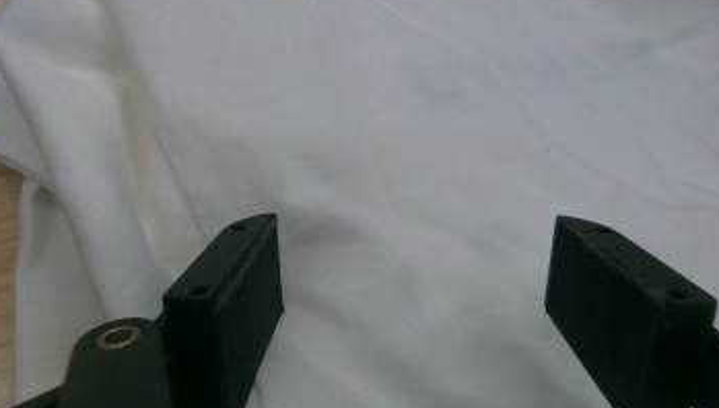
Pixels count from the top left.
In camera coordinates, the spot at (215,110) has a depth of 0.14 meters.
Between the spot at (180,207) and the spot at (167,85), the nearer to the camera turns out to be the spot at (180,207).
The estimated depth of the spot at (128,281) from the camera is 0.09 meters.
